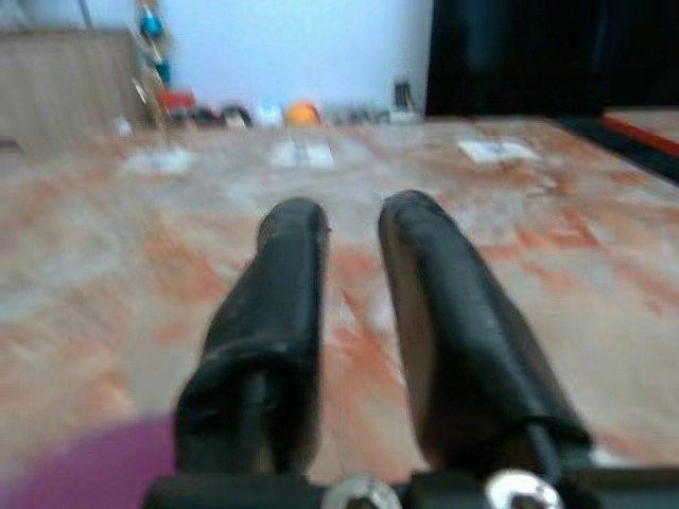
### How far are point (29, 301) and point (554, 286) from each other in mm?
389 mm

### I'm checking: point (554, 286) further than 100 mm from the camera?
yes

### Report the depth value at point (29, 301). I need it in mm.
319 mm

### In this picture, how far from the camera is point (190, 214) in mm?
447 mm

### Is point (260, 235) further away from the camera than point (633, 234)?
no

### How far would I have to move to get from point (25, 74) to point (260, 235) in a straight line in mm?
953 mm

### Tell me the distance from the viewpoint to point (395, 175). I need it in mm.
541 mm

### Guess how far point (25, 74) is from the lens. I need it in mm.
794 mm

